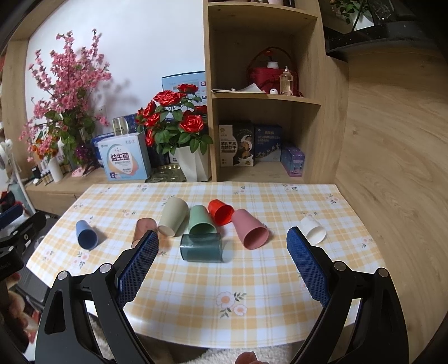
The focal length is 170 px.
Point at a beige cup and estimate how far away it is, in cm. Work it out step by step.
Position in the image: (175, 211)
Edges: (162, 211), (182, 221)
Apparent span = √((182 − 162)² + (221 − 211)²) = 22 px
Actual span ≈ 6.4 cm
Distance from the camera = focal length × actual span / apparent span = 170 × 6.4 / 22 = 49.5 cm
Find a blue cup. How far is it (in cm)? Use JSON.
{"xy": [87, 238], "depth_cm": 42.0}
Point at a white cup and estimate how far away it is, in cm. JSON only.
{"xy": [315, 233], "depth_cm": 42.3}
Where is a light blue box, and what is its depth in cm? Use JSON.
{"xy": [125, 157], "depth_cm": 78.1}
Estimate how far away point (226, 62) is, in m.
0.732
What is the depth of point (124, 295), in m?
0.061
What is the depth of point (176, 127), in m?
0.579
